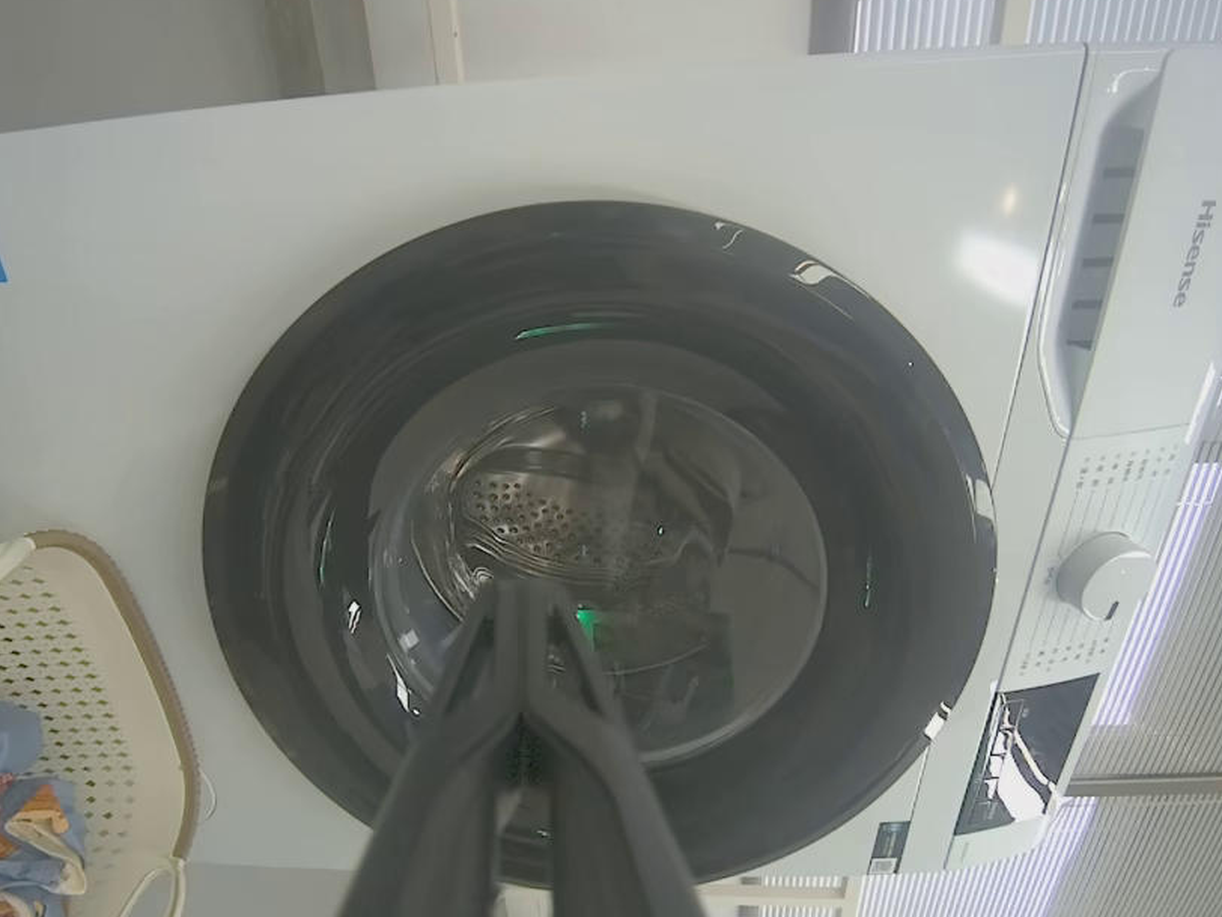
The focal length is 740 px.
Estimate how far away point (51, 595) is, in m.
0.506
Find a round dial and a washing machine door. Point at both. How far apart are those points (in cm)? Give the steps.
Round dial: pixel (1102, 572), depth ≈ 45.9 cm
Washing machine door: pixel (301, 591), depth ≈ 47.4 cm
Offset in the image plane ≈ 50.8 cm
Depth offset = 47.4 - 45.9 = 1.5 cm
Straight-line distance = √(offset in the image plane² + depth offset²) = √(50.8² + 1.5²) = 50.8 cm
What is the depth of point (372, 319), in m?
0.389
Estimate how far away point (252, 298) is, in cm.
41.7
